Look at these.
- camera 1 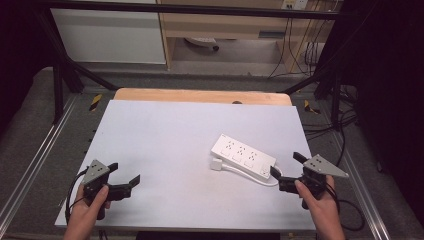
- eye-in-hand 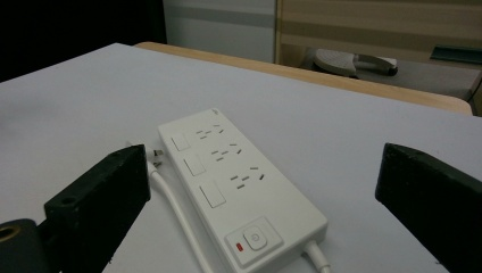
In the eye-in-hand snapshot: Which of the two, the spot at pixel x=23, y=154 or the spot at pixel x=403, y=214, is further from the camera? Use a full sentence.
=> Of the spot at pixel x=23, y=154 and the spot at pixel x=403, y=214, the one farther from the camera is the spot at pixel x=23, y=154.
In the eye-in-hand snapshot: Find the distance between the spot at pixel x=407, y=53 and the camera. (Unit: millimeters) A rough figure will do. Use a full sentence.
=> The spot at pixel x=407, y=53 appears at a camera distance of 1214mm.
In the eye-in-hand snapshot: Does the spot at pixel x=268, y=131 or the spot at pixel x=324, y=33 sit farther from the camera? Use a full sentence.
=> Checking the spot at pixel x=268, y=131 against the spot at pixel x=324, y=33, the farther from the camera turns out to be the spot at pixel x=324, y=33.
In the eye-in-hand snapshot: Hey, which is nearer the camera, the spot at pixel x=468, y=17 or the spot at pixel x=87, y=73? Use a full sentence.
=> Of the spot at pixel x=468, y=17 and the spot at pixel x=87, y=73, the lower depth value goes to the spot at pixel x=87, y=73.
